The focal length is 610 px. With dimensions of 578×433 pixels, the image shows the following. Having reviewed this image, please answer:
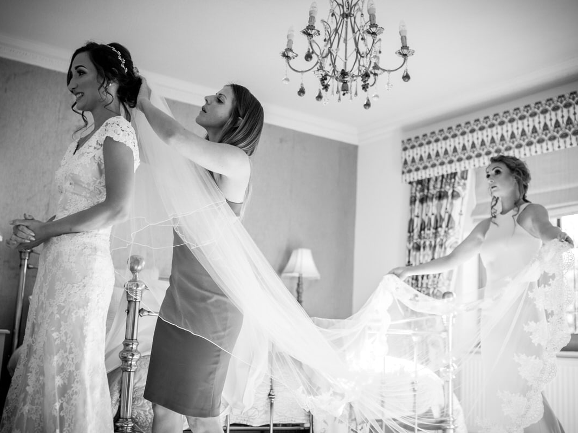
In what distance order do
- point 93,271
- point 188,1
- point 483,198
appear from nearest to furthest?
point 93,271, point 188,1, point 483,198

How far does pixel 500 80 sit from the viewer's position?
5.32 metres

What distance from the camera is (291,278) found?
244 inches

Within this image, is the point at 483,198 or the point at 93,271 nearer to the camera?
the point at 93,271

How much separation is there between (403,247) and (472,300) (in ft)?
8.56

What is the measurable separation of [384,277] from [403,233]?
2792 millimetres

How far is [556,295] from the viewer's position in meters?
2.91

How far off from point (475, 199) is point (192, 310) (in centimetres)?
453

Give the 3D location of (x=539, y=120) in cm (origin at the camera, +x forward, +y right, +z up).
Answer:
(513, 210, 81)

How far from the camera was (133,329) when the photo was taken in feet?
7.51

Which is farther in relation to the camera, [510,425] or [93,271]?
[510,425]

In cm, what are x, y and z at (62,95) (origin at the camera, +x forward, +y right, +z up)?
(516, -192, 102)

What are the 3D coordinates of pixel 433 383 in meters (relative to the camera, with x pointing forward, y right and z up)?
(3.13, 0.74, -0.86)

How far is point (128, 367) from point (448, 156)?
14.1 feet

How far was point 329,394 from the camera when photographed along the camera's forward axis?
2262 millimetres

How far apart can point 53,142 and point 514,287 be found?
12.5 feet

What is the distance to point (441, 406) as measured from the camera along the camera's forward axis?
3.86 metres

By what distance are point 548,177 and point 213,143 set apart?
415 centimetres

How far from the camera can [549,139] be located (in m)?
5.03

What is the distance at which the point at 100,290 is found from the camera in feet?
5.55

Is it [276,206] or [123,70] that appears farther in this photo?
[276,206]

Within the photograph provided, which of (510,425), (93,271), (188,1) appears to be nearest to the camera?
(93,271)

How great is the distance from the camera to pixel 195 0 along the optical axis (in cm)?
421
